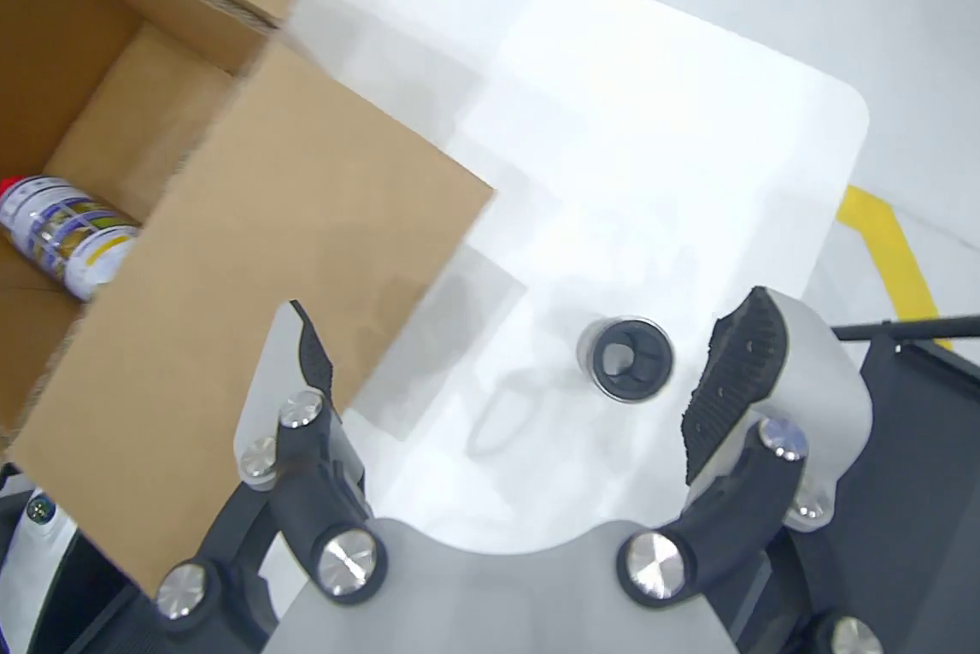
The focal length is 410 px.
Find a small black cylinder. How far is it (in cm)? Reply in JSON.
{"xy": [629, 360], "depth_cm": 26.9}
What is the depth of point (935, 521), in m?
0.459
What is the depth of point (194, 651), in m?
0.062
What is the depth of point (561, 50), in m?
0.341
